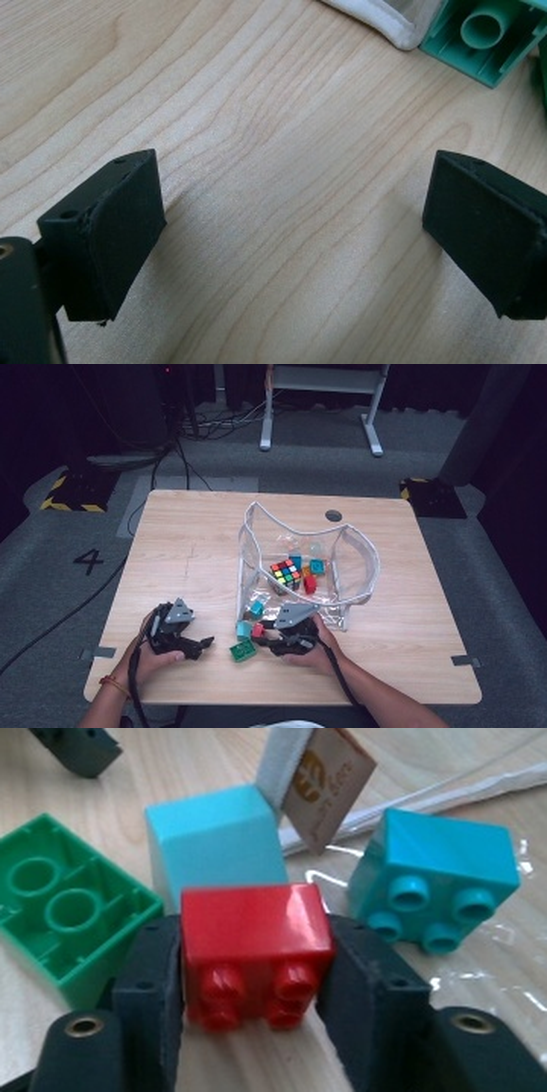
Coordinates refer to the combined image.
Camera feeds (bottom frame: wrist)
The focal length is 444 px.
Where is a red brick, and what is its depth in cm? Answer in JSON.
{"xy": [255, 952], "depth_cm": 7.7}
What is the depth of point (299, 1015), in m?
0.093
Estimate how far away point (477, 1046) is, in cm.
6.0
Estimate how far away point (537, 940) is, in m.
0.130
